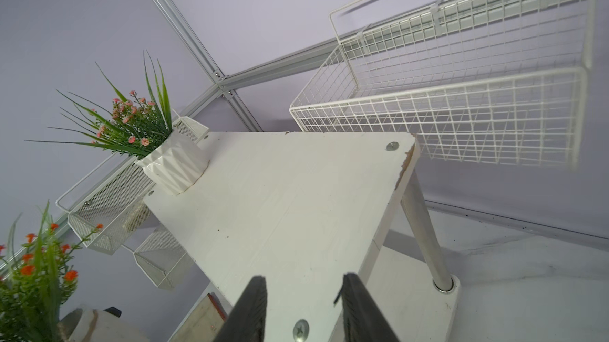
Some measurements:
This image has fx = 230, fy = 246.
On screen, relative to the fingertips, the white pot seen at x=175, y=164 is higher.
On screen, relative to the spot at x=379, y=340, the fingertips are higher.
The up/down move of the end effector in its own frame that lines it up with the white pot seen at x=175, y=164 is 3.8 inches down.
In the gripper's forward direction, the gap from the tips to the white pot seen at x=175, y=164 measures 10.7 inches.
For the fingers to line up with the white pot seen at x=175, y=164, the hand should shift 8.3 inches left.
